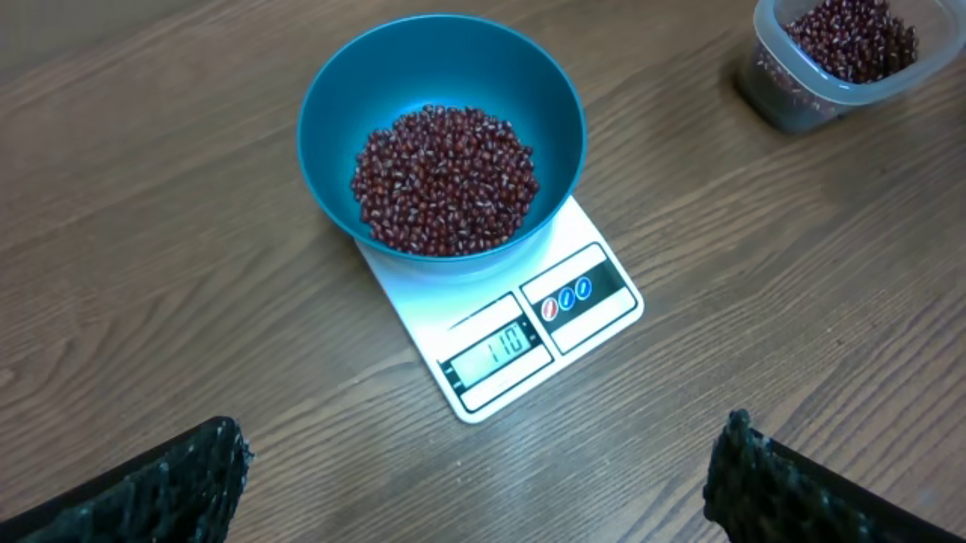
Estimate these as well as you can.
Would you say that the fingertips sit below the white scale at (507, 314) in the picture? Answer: Yes.
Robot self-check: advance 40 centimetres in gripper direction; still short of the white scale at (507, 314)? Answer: no
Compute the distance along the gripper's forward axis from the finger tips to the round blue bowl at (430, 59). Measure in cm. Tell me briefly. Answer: 29.3 centimetres more.
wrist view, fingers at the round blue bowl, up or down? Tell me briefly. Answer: Direction: up.
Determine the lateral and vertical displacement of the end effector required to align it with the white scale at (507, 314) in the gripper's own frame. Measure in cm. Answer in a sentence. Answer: It's 1.5 centimetres to the right and 10.0 centimetres down.
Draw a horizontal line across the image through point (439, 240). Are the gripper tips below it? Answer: Yes.
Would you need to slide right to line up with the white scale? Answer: yes
